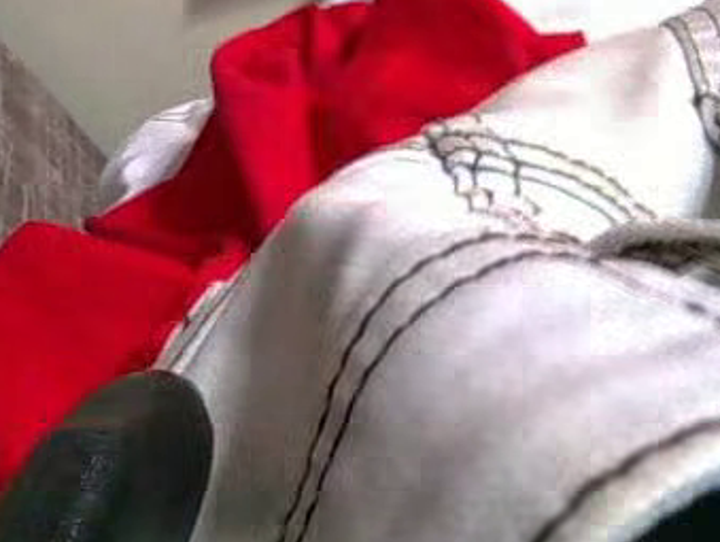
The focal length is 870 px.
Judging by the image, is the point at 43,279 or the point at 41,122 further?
the point at 41,122

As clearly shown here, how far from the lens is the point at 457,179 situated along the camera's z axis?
125 millimetres

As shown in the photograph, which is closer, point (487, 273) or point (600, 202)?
point (487, 273)

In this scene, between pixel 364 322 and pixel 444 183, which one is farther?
pixel 444 183

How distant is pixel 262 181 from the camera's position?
228 mm

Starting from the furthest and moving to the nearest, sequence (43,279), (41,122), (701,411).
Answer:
(41,122) > (43,279) > (701,411)

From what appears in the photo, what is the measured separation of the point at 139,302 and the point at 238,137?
5.8 cm

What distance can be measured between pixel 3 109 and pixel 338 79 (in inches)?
8.30

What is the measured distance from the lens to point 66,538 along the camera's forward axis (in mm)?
64

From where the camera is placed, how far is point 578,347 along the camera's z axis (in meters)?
0.068

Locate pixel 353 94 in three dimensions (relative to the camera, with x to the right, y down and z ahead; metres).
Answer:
(-0.002, -0.048, 0.241)

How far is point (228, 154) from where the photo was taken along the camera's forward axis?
0.815ft

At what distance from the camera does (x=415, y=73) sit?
0.787 ft

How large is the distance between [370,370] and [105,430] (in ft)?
0.082

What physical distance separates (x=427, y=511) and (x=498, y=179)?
0.073 meters

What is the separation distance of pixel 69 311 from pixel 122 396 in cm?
13.3

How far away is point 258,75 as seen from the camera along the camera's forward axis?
261mm

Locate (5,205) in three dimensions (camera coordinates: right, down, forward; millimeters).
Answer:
(-149, -27, 357)

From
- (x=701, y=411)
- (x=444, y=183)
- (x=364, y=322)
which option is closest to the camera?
(x=701, y=411)

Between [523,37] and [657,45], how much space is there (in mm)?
76

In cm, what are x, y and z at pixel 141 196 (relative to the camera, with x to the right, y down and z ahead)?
(-7.3, -2.5, 28.8)

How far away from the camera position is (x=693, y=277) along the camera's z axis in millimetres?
86

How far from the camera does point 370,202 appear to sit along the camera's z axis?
10.9 cm
